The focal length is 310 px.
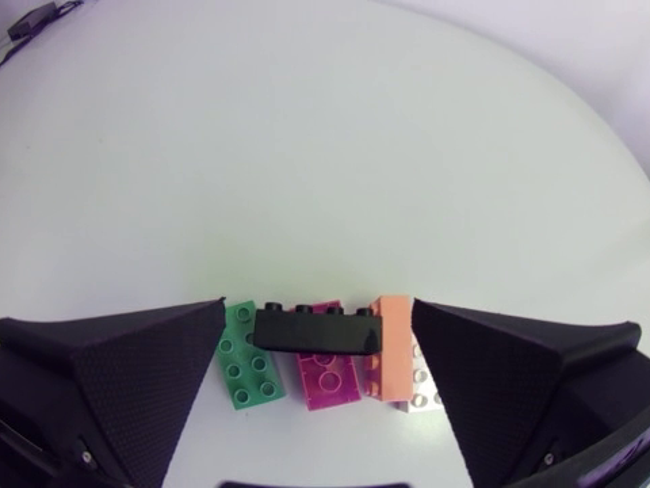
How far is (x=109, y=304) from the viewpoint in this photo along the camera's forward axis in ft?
0.625

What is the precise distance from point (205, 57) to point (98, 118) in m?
0.152

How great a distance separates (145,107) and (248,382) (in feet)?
0.969

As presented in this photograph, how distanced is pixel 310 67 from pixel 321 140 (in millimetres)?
118

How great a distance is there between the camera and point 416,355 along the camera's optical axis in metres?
0.178

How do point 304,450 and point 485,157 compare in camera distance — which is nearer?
point 304,450

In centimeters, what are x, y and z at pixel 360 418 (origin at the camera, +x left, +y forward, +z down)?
(-2.3, 17.6, 11.3)

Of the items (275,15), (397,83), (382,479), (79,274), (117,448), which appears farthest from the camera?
(275,15)

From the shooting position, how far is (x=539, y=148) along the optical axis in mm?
291

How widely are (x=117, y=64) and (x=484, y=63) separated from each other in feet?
1.771

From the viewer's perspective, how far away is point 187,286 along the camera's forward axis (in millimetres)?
202

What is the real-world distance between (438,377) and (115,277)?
0.747 ft

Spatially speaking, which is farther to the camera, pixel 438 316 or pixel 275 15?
pixel 275 15

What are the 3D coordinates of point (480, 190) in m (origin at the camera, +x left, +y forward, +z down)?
(-0.142, 0.254, -0.047)

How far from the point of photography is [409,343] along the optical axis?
0.554 feet

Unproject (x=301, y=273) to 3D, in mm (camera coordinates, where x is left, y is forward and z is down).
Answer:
(16, 213, 20)

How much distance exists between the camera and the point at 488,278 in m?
0.221

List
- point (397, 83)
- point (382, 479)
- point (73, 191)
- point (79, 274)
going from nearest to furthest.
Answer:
point (382, 479) → point (79, 274) → point (73, 191) → point (397, 83)

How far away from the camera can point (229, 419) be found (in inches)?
6.67

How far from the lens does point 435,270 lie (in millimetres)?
221

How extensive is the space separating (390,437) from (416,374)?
48 millimetres

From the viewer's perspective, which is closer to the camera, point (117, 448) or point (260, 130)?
point (117, 448)

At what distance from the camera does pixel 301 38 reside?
33.6 centimetres
